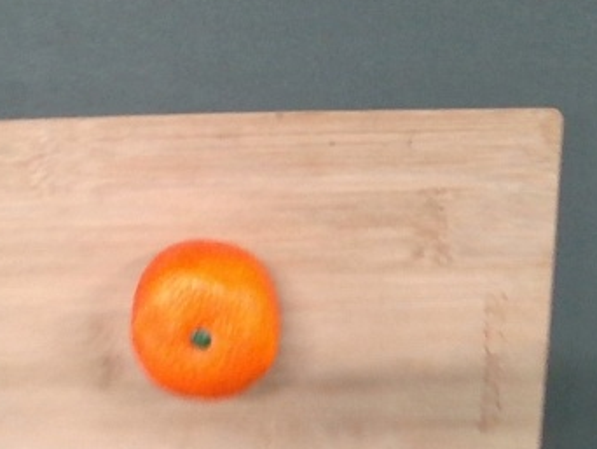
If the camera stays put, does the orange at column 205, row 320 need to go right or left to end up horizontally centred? right
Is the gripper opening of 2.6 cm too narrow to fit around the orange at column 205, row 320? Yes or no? yes
